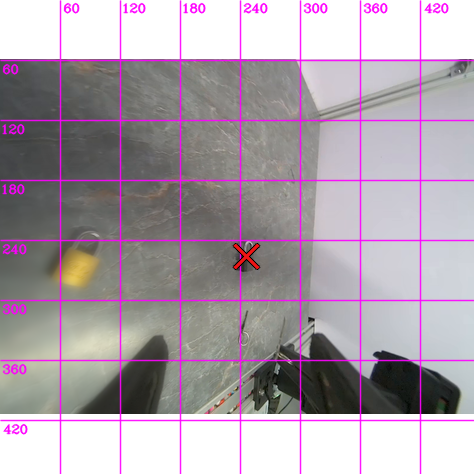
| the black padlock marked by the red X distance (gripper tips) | 25.6 centimetres. |
